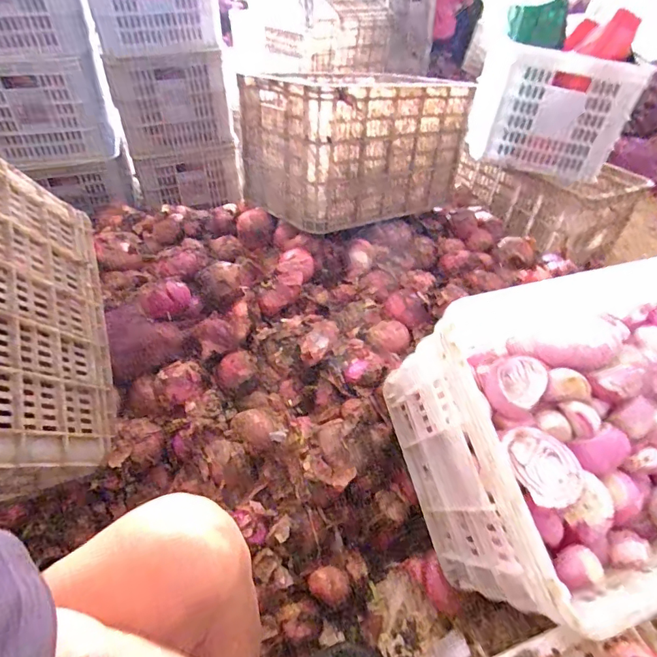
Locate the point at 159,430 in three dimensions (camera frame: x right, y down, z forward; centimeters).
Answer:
(-28.8, 17.4, 77.7)

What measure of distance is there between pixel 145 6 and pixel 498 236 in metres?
1.221

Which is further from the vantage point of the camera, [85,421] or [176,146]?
[176,146]

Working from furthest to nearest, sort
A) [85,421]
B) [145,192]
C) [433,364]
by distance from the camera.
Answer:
1. [145,192]
2. [85,421]
3. [433,364]

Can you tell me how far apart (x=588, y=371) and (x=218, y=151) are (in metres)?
1.339

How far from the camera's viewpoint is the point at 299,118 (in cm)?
95.1

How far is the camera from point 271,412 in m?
0.808

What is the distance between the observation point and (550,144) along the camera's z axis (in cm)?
122.2

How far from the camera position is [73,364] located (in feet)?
2.385

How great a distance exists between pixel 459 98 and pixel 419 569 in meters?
1.025

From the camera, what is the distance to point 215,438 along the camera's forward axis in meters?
0.763

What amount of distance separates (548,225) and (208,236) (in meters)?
0.944

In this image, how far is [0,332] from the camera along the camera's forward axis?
60.4 centimetres

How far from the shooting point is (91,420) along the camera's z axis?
727 millimetres

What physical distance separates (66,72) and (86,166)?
26.6 centimetres

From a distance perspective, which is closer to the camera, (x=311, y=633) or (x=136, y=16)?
(x=311, y=633)

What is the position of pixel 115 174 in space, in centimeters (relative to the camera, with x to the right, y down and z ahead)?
(-68.0, -49.4, 145.9)

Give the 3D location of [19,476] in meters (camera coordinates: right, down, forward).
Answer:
(-0.420, 0.201, 0.619)

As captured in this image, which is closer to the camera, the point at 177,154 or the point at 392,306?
the point at 392,306

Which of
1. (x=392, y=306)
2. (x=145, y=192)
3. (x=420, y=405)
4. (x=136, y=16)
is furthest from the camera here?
(x=145, y=192)

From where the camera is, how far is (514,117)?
3.939 ft

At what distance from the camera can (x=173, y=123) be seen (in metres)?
1.500

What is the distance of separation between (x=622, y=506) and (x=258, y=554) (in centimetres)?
49.8
